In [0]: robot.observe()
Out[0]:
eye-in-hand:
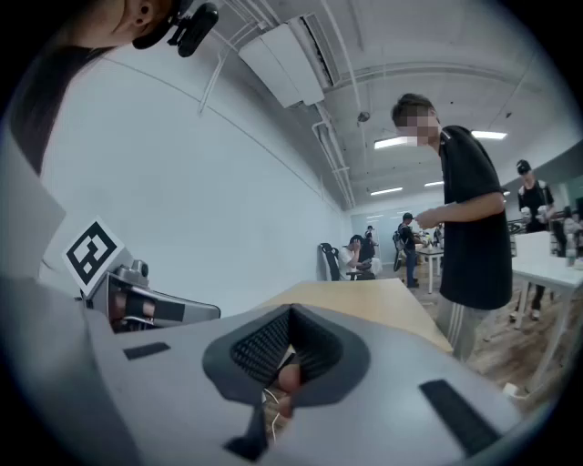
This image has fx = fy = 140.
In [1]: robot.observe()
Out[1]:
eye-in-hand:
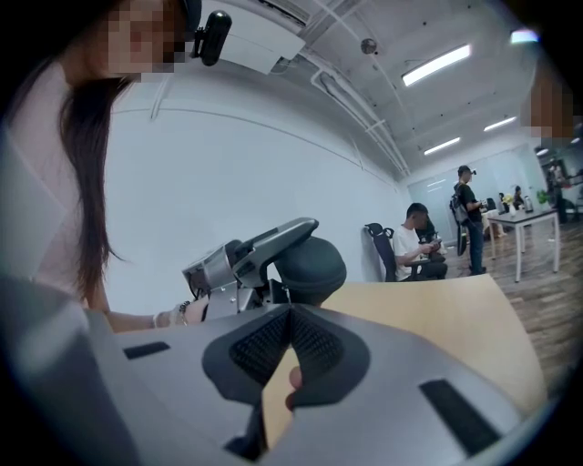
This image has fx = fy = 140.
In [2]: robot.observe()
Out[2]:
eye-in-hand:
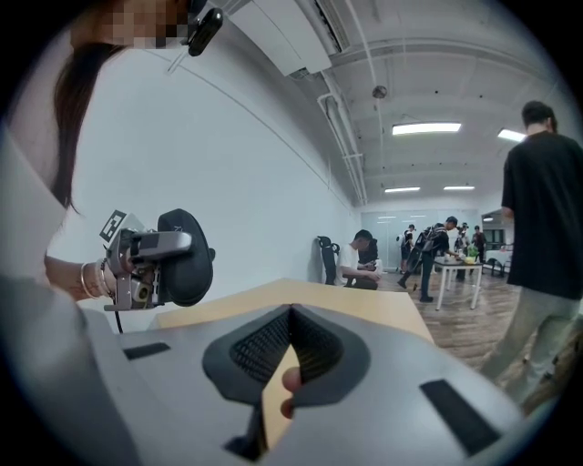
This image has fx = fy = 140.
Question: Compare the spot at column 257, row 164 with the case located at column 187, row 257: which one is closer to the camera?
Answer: The case located at column 187, row 257

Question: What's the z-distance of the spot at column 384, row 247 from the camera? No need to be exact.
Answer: 4.5 m

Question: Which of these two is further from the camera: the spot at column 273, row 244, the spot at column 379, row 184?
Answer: The spot at column 379, row 184

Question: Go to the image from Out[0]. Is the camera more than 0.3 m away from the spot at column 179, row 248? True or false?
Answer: True

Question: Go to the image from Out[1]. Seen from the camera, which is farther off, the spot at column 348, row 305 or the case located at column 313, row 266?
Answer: The spot at column 348, row 305

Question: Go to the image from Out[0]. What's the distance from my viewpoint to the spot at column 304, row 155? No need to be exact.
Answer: 2.2 m

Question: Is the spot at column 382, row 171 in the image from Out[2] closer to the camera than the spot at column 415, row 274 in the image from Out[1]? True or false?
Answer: False

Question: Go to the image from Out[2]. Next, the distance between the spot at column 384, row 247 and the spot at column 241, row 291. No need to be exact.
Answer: 5.2 m

